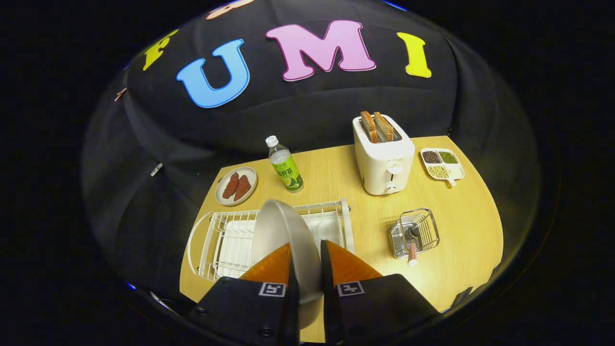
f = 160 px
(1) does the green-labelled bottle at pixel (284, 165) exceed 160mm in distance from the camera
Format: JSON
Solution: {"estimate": true}
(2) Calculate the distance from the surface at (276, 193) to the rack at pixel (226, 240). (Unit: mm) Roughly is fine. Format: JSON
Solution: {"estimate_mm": 238}
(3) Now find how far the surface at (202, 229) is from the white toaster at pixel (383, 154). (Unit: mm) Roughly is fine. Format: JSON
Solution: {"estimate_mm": 636}
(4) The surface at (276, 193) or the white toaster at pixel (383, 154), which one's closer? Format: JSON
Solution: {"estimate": "white toaster at pixel (383, 154)"}
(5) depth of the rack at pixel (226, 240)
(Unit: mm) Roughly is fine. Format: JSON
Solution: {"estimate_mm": 389}
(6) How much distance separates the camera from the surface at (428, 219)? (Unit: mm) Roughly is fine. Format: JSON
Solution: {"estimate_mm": 315}
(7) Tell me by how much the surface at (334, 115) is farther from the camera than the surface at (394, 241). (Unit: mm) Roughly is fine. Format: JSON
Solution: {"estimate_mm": 273}
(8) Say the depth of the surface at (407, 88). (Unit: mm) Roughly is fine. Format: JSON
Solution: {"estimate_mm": 457}
